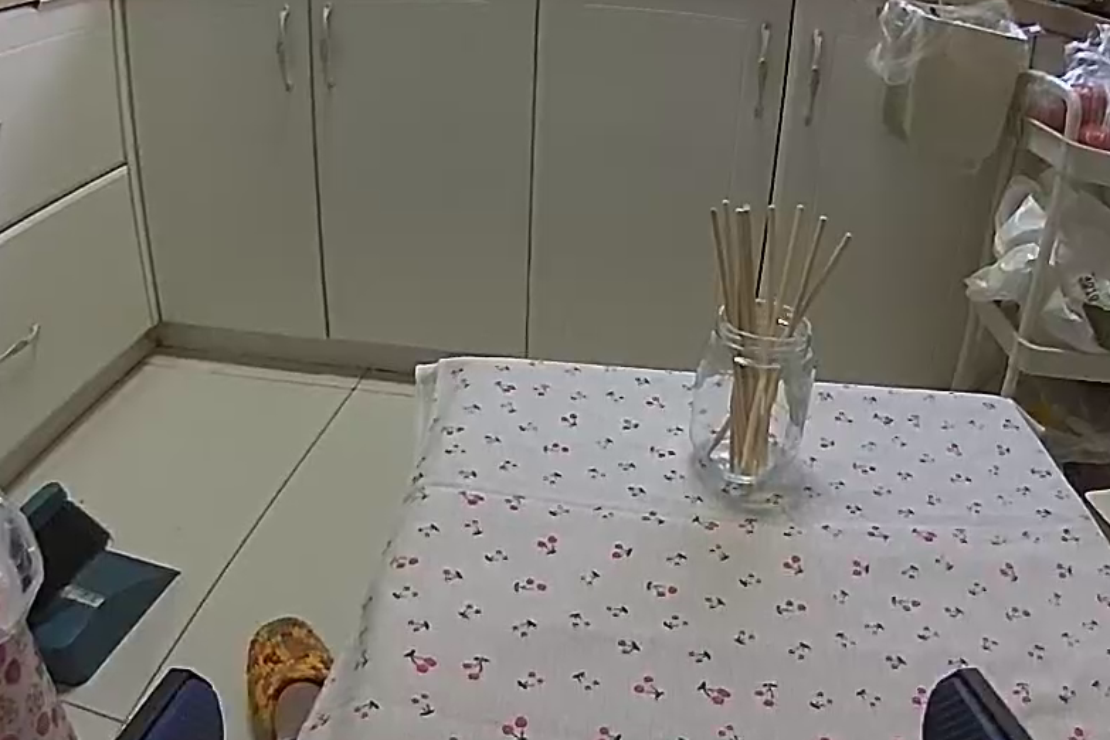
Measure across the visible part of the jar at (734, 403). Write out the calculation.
Real span ≈ 8.4 cm
Edges: (692, 401), (808, 409)
Apparent span = √((808 − 692)² + (409 − 401)²) = 116 px
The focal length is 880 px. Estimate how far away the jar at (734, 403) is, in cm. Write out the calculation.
Distance from the camera = focal length × real span ÷ apparent span = 880 × 8.4 ÷ 116 = 63.7 cm
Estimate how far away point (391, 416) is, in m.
1.485
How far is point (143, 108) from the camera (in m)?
1.358
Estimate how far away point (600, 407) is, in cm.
70.7
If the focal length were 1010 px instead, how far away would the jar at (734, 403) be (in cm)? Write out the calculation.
Distance from the camera = focal length × real span ÷ apparent span = 1010 × 8.4 ÷ 116 = 73.1 cm
